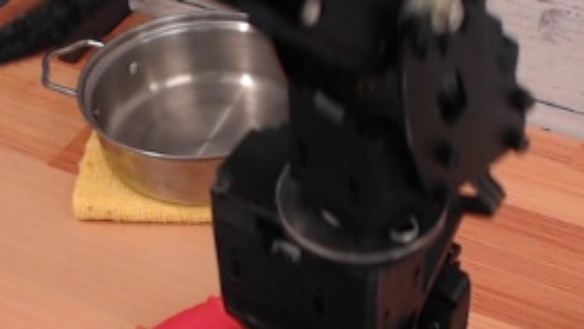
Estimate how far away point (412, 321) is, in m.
0.330
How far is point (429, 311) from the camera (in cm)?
36.2
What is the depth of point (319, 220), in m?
0.292
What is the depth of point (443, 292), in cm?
36.0
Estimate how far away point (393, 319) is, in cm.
31.8
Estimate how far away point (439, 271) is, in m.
0.360
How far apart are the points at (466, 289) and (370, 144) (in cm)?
10.4
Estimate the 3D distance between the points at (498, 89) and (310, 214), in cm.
5.2
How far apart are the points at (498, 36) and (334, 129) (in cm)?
4.3
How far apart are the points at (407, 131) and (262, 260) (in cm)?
6.9
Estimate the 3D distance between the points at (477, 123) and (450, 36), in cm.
3.2
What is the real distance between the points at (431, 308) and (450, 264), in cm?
1.4
